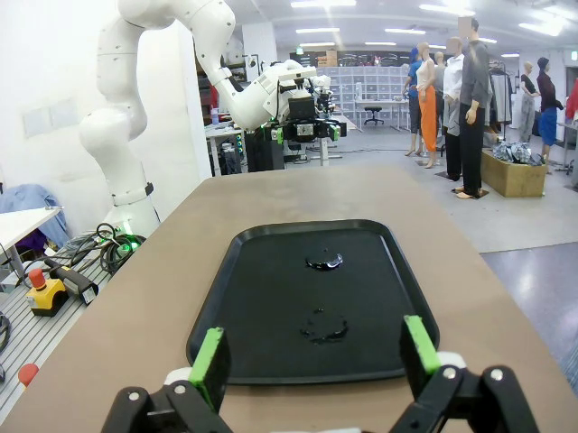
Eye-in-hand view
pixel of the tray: (263, 299)
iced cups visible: No
